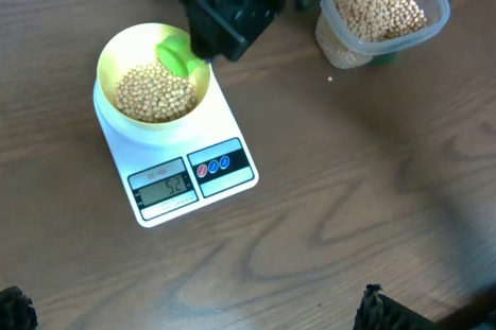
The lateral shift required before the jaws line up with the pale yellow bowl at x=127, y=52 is 78 millimetres left.
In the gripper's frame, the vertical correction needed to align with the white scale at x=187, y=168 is 80 millimetres down.
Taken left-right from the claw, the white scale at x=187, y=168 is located 13 millimetres left.
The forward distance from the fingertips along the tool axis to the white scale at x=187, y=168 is 301 millimetres.
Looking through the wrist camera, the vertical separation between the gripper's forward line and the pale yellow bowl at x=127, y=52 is 43 millimetres up.
